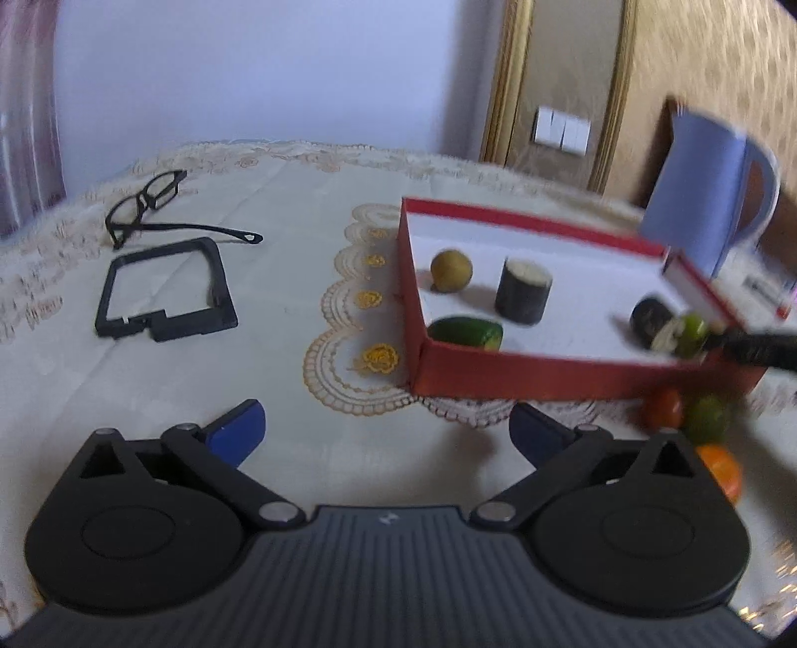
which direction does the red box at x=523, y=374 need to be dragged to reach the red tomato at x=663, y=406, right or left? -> right
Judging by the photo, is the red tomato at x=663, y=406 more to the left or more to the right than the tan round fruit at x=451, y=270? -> right
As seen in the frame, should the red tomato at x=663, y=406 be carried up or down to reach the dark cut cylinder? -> up
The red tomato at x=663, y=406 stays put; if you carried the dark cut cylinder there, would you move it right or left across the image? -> right
